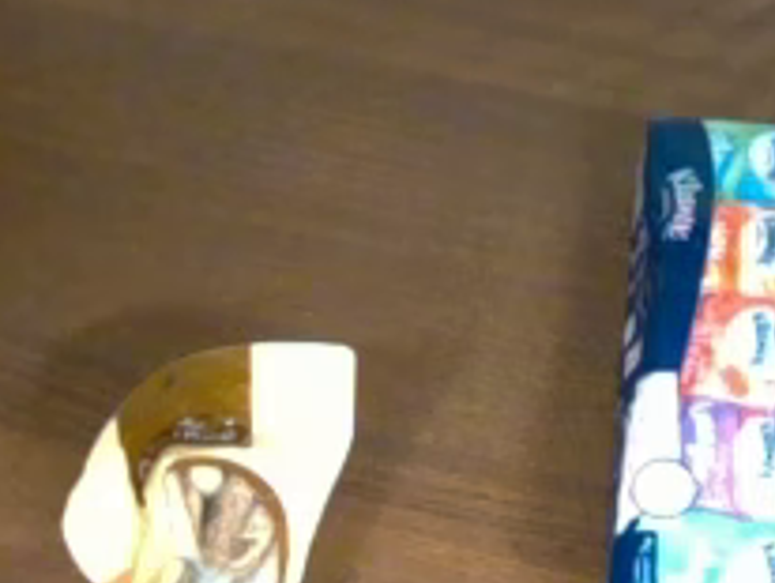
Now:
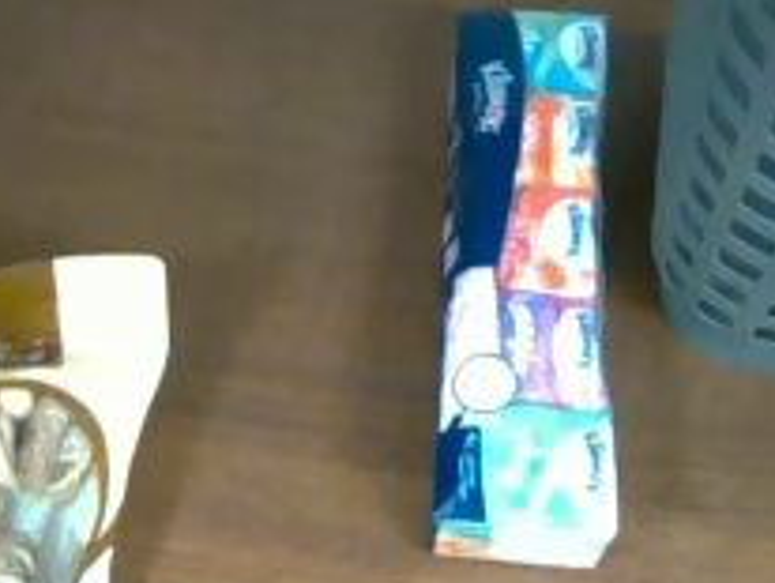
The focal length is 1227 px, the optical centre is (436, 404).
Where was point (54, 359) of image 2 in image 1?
[244, 439]
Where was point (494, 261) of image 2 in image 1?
[677, 366]
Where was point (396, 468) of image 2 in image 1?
[568, 565]
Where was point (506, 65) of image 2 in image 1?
[695, 173]
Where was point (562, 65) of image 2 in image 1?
[752, 175]
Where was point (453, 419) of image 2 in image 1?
[630, 522]
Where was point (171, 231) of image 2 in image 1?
[359, 319]
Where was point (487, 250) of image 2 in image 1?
[669, 354]
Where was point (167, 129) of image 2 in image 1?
[360, 222]
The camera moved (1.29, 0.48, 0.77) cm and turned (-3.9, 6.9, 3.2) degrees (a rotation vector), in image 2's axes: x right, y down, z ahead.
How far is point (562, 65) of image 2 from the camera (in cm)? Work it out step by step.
Match in image 1: (752, 175)
Lens distortion: small
Without the rotation = (752, 175) rotated by (3.9, -6.9, -3.2) degrees = (587, 80)
Shift in x = 587 − 562 = 25 px
Pixels from centre = 587 − 436 = 151 px
Depth = (focal length × move right − pixels from centre × move ahead) / shift = (1227 × 1.29 − 151 × 0.77) / 25 = (1582.83 − 116.27) / 25 = 1466.56 / 25 = 58.7 cm
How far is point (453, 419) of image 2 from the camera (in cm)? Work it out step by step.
Match in image 1: (630, 522)
Lens distortion: small
Without the rotation = (630, 522) rotated by (3.9, -6.9, -3.2) degrees = (484, 430)
Shift in x = 484 − 453 = 31 px
Pixels from centre = 484 − 436 = 48 px
Depth = (focal length × move right − pixels from centre × move ahead) / shift = (1227 × 1.29 − 48 × 0.77) / 31 = (1582.83 − 36.96) / 31 = 1545.87 / 31 = 49.9 cm
